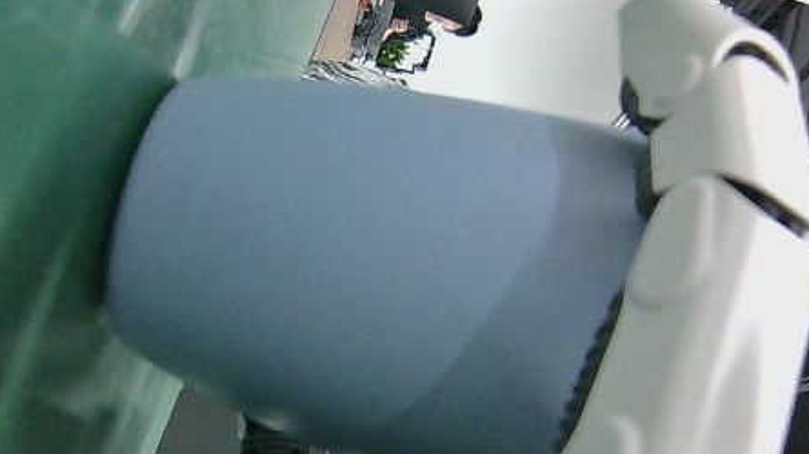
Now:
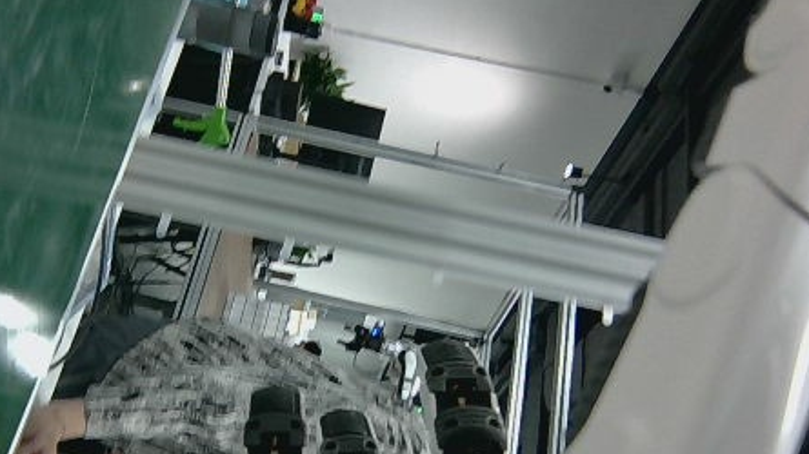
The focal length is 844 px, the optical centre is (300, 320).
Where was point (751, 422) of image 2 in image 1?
moved
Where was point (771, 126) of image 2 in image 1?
moved
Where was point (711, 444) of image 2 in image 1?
moved
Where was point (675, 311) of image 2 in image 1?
on the gripper
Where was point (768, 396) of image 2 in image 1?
moved
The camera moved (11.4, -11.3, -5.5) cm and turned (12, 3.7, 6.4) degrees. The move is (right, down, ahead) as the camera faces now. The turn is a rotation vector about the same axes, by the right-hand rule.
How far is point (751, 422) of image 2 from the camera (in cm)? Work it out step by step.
Same point in image 1: it moved, so can't triangulate
Estimated depth ~ 7.5 cm
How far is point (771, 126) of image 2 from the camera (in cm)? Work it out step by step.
Same point in image 1: it moved, so can't triangulate
Estimated depth ~ 8.8 cm
